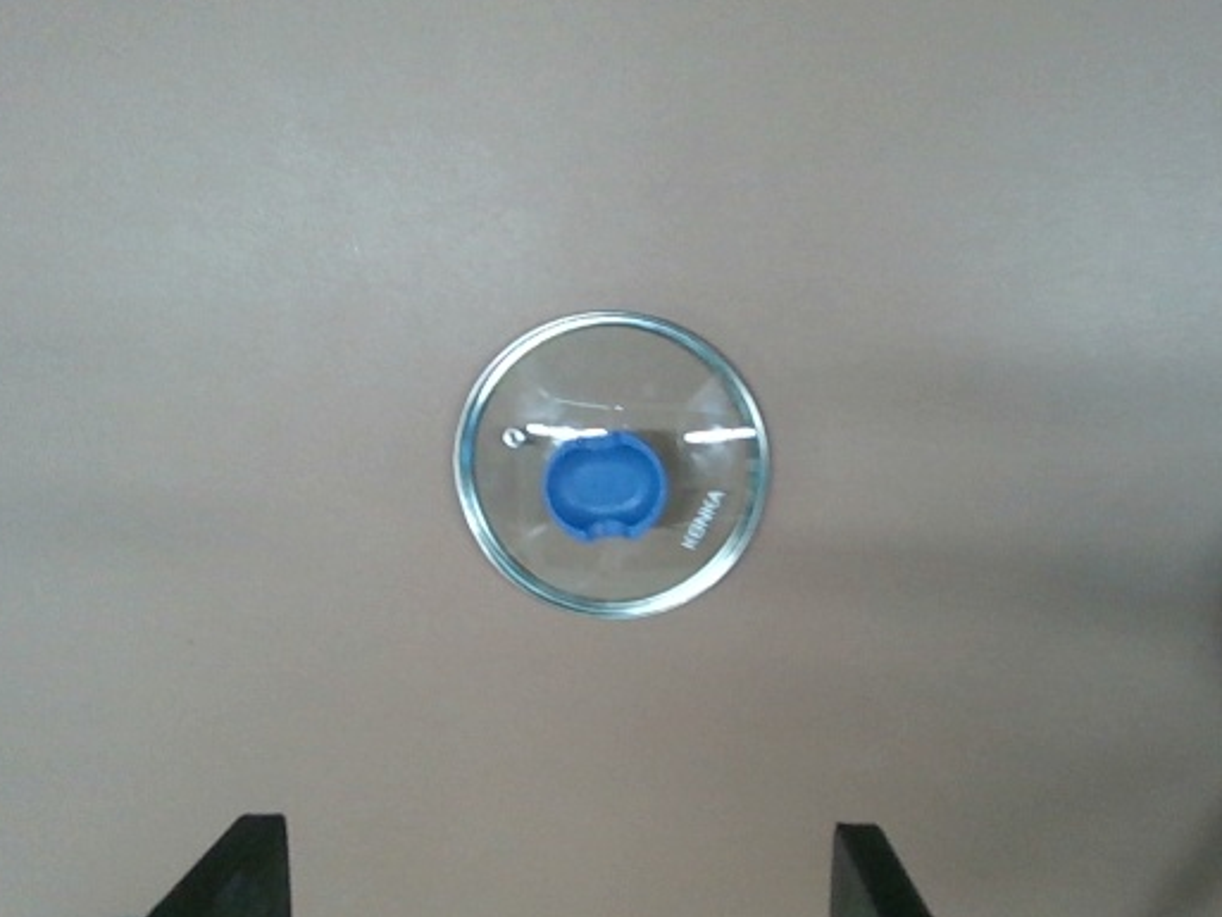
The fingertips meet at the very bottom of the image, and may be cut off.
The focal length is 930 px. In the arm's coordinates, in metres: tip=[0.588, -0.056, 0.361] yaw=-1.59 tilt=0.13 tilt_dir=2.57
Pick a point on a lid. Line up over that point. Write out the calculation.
Lid: at (608, 456)
Where the gripper would land: (641, 526)
Offset right in the picture ≈ -0.016 m
Offset up in the picture ≈ 0.036 m
Picture right, in the arm's axes = (cos(yaw), sin(yaw)) = (cos(-1.59), sin(-1.59)) = (-0.019, -1.000)
Picture up, in the arm's axes = (-sin(yaw), cos(yaw)) = (1.000, -0.019)
Move = offset right * picture right + offset up * picture up = -0.016 * (-0.019, -1.000) + 0.036 * (1.000, -0.019) = (0.036, 0.015) m
Target = tip + move = (0.588, -0.056) + (0.036, 0.015) = (0.624, -0.041) m
Distance to move = sqrt(0.036^2 + 0.015^2) = 0.039 m
Lined up already (within 0.02 m)? 0.039 >= 0.02, so no
